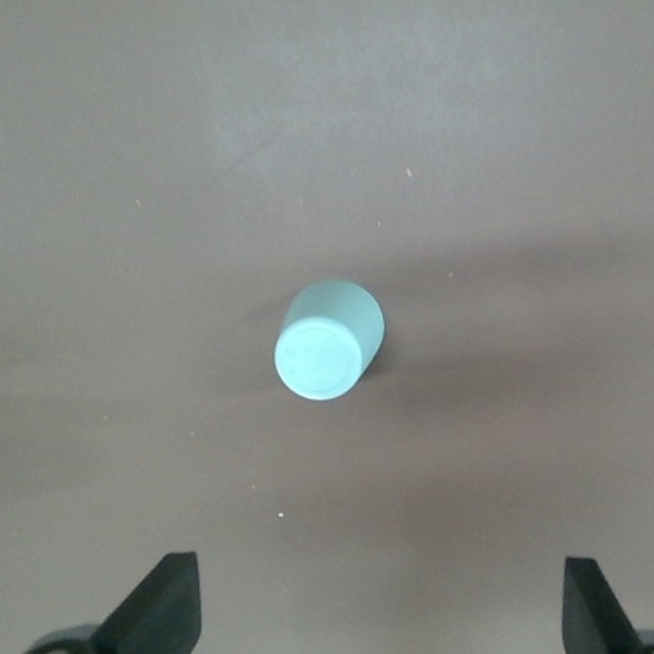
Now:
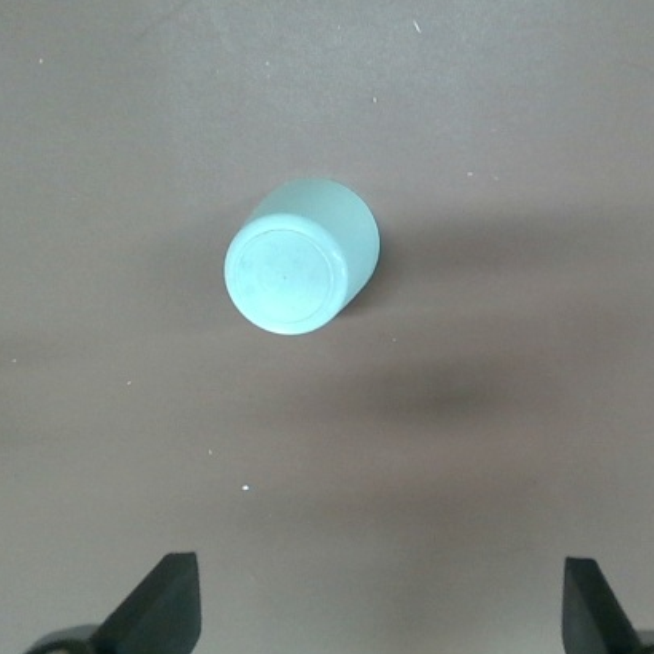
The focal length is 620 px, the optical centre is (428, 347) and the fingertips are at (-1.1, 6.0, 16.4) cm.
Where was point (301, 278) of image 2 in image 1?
[329, 360]
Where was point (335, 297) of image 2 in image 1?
[353, 371]
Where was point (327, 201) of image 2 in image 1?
[345, 300]
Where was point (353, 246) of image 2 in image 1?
[364, 333]
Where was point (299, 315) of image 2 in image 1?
[328, 386]
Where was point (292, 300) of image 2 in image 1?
[323, 376]
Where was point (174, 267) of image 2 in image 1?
[230, 346]
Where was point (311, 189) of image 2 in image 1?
[334, 289]
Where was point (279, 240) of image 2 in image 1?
[313, 335]
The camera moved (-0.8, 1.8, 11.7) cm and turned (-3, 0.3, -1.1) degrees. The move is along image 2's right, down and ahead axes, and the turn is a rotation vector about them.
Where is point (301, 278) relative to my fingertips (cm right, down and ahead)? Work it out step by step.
Same point in image 1: (329, 360)
Lens distortion: small
Corrected for the turn = (329, 360) rotated by (3, -0.3, 1.1) degrees = (326, 326)
Shift in y = 326 - 278 = 48 px
Pixels from centre = 326 - 347 = -21 px
Depth = (focal length * move down - pixels from centre * move ahead) / shift = (620 * 1.8 - (-21) * 11.7) / 48 = (1116 - (-245.7)) / 48 = 1361.7 / 48 = 28.4 cm
Right of the camera = (x - centre x) * depth / focal length = (301 - 428) * 28.4 / 620 = -5.8 cm
Down from the camera = (y - centre y) * depth / focal length = (278 - 347) * 28.4 / 620 = -3.2 cm
Offset = (right, down, depth) - fingertips = (-5.8, -3.2, 28.4) - (-1.1, 6.0, 16.4) = (-4.7, -9.2, 12.0) cm
Between the fingers? no
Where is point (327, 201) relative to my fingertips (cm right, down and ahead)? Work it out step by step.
Same point in image 1: (345, 300)
Lens distortion: small
Corrected for the turn = (345, 300) rotated by (3, -0.3, 1.1) degrees = (342, 266)
Shift in y = 266 - 201 = 65 px
Pixels from centre = 266 - 347 = -81 px
Depth = (focal length * move down - pixels from centre * move ahead) / shift = (620 * 1.8 - (-81) * 11.7) / 65 = (1116 - (-947.7)) / 65 = 2063.7 / 65 = 31.7 cm
Right of the camera = (x - centre x) * depth / focal length = (327 - 428) * 31.7 / 620 = -5.2 cm
Down from the camera = (y - centre y) * depth / focal length = (201 - 347) * 31.7 / 620 = -7.5 cm
Offset = (right, down, depth) - fingertips = (-5.2, -7.5, 31.7) - (-1.1, 6.0, 16.4) = (-4.1, -13.5, 15.3) cm
Between the fingers? no
